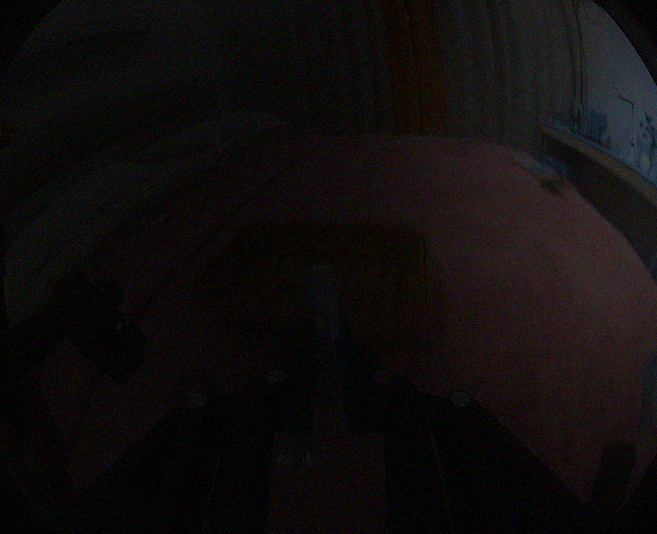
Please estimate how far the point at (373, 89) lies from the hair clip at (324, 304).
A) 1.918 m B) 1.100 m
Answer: A) 1.918 m
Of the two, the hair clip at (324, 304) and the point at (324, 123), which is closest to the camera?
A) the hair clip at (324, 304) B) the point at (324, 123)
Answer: A) the hair clip at (324, 304)
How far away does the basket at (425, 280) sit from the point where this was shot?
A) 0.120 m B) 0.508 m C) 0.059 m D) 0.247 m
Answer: D) 0.247 m
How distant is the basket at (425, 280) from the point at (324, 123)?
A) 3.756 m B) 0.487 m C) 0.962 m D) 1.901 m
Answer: D) 1.901 m
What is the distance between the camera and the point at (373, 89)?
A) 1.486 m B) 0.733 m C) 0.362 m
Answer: A) 1.486 m
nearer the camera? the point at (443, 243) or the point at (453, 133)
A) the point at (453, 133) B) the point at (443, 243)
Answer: B) the point at (443, 243)
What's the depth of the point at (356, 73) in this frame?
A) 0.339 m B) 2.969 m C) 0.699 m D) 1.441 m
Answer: D) 1.441 m
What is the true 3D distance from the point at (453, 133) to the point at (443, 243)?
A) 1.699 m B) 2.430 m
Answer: A) 1.699 m
